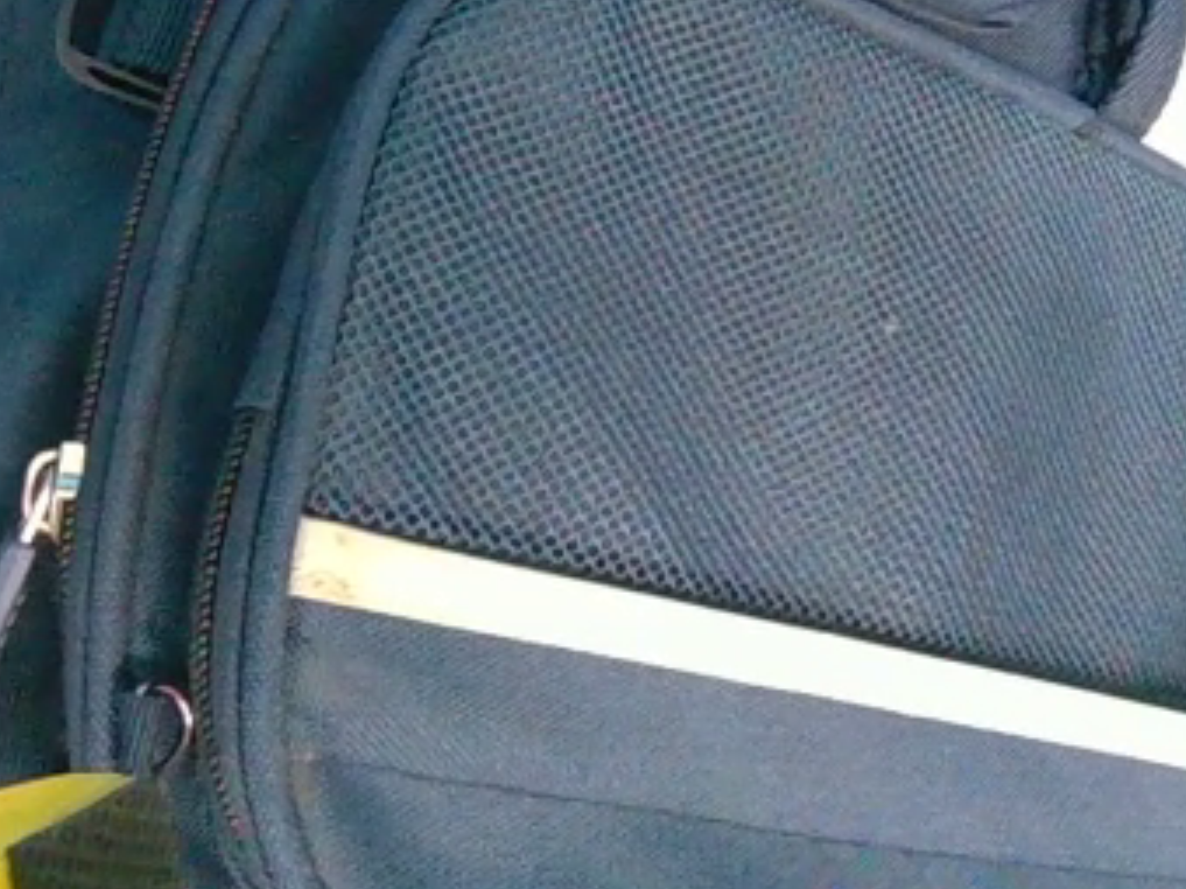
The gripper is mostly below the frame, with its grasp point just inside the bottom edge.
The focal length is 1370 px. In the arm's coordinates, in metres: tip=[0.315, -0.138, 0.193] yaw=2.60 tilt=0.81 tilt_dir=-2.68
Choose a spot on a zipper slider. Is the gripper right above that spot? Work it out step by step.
Zipper slider: at (50, 477)
Spot straight below the gripper: (460, 742)
Offset right in the image ≈ -0.047 m
Offset up in the image ≈ 0.032 m
Image right, in the arm's axes = (cos(yaw), sin(yaw)) = (cos(2.60), sin(2.60)) = (-0.857, 0.516)
Image up, in the arm's axes = (-sin(yaw), cos(yaw)) = (-0.516, -0.857)
Move = offset right * image right + offset up * image up = -0.047 * (-0.857, 0.516) + 0.032 * (-0.516, -0.857) = (0.024, -0.052) m
Goal = tip + move = (0.315, -0.138) + (0.024, -0.052) = (0.339, -0.190) m
Length of the move = sqrt(0.024^2 + (-0.052)^2) = 0.057 m
Lined up (within 0.02 m)? 0.057 >= 0.02, so no
